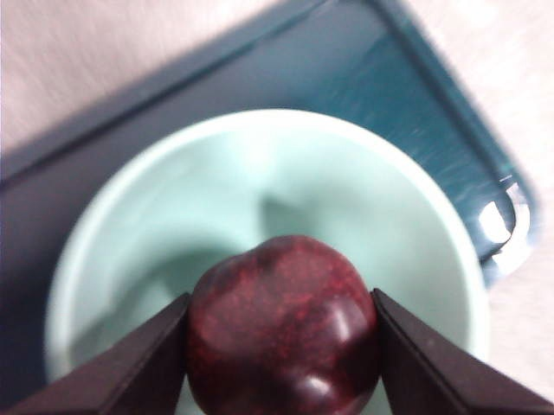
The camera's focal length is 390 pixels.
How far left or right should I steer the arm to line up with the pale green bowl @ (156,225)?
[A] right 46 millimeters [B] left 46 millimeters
[B]

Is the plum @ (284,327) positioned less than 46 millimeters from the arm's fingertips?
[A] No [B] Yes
[B]

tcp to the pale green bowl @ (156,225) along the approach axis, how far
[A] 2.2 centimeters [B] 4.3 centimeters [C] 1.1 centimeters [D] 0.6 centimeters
[A]

